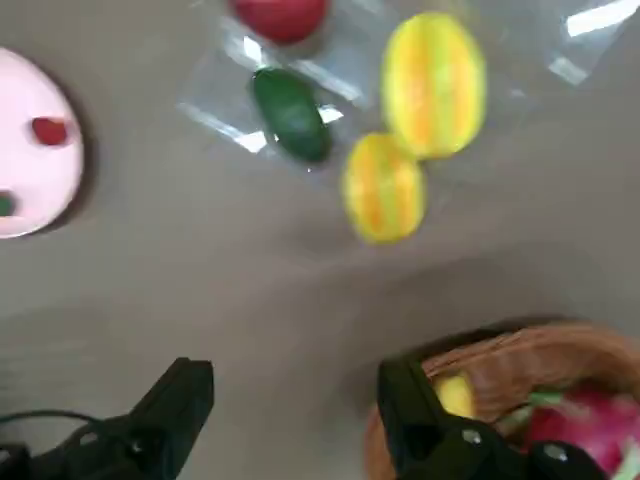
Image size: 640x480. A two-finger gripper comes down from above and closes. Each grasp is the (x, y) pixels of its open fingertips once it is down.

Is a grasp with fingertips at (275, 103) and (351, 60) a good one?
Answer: No

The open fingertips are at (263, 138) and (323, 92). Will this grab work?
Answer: Yes

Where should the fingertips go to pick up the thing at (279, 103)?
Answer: [[256, 132], [329, 99]]

